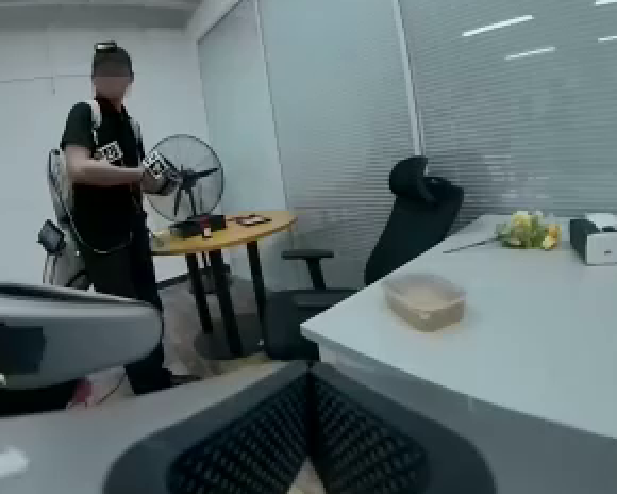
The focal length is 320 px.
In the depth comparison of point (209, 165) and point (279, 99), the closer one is point (279, 99).
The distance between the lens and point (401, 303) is 0.57 m.
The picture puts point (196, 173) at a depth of 2.55 m.
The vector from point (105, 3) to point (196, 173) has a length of 1.71 m.
